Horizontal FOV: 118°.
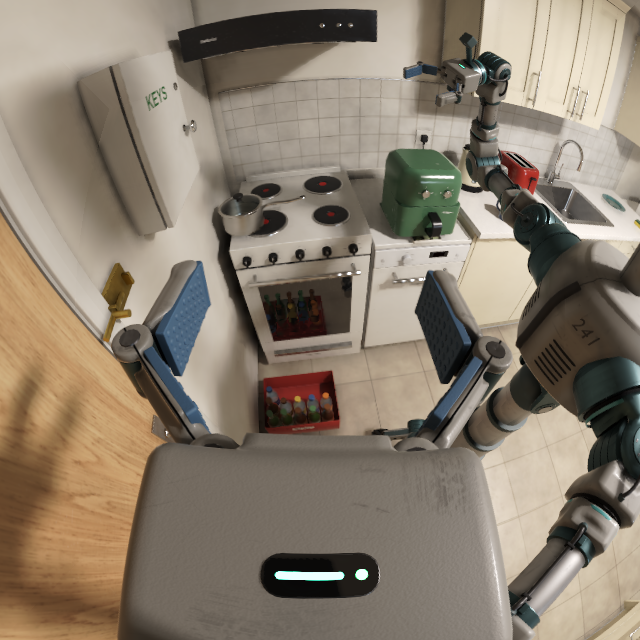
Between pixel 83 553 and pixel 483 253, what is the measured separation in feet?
5.371

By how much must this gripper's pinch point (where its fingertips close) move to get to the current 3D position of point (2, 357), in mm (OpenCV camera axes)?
(-354, 58, 82)

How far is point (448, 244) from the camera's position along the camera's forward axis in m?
1.236

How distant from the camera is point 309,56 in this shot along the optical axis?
40.23 inches

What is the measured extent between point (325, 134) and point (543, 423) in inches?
80.66

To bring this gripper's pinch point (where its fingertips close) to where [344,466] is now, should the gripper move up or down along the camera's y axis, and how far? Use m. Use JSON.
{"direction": "down", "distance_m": 0.043}

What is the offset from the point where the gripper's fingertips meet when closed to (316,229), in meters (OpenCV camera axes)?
(-0.011, -0.337, 1.045)

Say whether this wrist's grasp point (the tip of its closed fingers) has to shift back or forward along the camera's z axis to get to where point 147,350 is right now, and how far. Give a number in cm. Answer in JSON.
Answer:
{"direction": "back", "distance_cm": 4.8}

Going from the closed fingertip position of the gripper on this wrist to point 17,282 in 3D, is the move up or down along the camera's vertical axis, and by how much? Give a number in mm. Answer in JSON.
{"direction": "up", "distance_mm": 30}

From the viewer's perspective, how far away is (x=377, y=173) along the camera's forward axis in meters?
1.549

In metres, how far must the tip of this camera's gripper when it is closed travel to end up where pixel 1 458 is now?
0.381

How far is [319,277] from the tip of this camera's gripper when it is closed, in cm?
108.6

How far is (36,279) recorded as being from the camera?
0.937 ft

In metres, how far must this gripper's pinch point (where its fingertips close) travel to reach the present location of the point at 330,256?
1.107

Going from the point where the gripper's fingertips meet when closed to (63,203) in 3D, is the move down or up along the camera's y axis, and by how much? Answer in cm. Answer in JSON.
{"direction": "up", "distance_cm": 15.9}

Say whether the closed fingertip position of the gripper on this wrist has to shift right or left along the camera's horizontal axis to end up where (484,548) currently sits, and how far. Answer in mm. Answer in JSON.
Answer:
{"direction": "right", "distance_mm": 32}

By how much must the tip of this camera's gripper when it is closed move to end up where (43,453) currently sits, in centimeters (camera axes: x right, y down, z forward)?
(-34.0, 18.1, 11.7)

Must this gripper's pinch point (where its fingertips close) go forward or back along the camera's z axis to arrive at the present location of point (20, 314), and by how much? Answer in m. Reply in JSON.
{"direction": "forward", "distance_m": 0.119}

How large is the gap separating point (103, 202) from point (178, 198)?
0.628 ft

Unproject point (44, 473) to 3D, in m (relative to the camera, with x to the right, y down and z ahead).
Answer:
(-0.340, 0.189, 0.243)
